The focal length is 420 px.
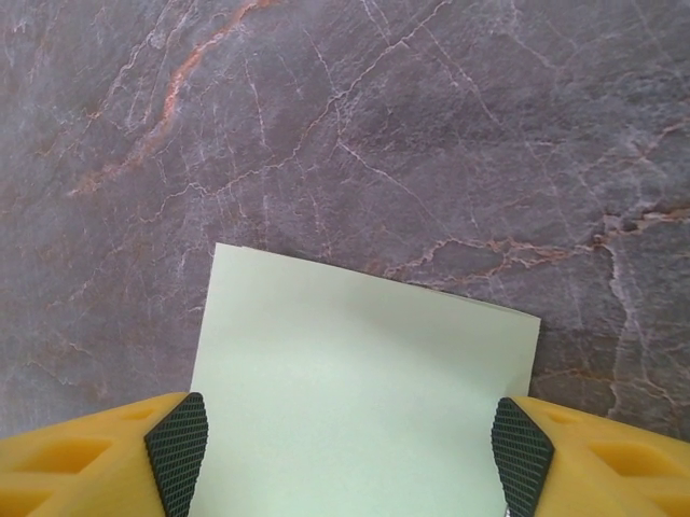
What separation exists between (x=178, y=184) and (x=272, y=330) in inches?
2.82

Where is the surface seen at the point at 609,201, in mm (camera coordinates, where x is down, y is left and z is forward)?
(-10, -51, 82)

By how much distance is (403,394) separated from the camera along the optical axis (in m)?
0.108

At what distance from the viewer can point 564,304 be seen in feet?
0.286

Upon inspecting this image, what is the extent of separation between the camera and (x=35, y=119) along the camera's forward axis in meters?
0.239

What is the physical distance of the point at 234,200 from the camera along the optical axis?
14.4cm

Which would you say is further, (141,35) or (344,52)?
(141,35)

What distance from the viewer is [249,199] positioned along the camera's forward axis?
0.458 ft

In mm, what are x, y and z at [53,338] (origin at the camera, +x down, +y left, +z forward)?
(47, 165, 233)

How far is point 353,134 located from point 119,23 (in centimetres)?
14.1

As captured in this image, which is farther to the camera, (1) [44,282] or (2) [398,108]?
(1) [44,282]

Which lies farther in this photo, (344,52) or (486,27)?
(344,52)

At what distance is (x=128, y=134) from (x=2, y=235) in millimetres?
166

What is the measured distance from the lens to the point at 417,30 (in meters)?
0.104

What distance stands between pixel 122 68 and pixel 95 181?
0.178 ft

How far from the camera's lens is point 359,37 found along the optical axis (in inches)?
4.47

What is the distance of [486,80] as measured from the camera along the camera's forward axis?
0.095 metres

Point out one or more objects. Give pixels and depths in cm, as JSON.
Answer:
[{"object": "paper", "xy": [356, 389], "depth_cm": 11.6}]
